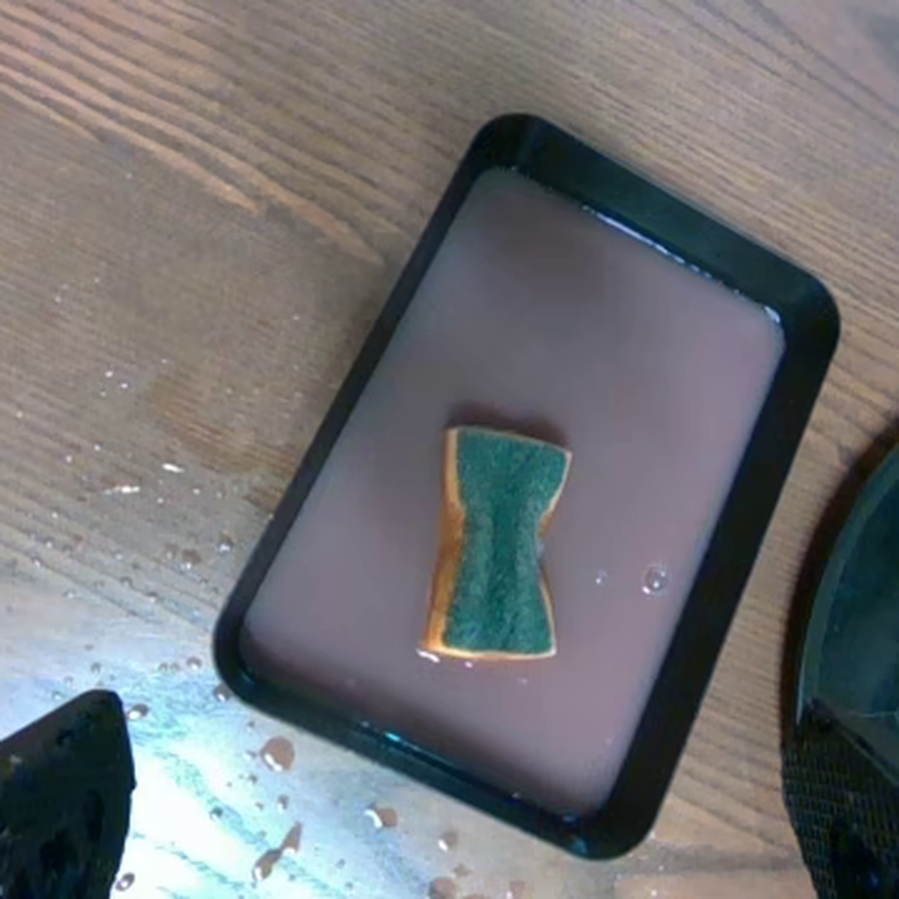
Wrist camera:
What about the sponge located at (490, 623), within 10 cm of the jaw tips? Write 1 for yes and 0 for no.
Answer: 0
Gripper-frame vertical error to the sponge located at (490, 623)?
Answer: down by 14.1 cm
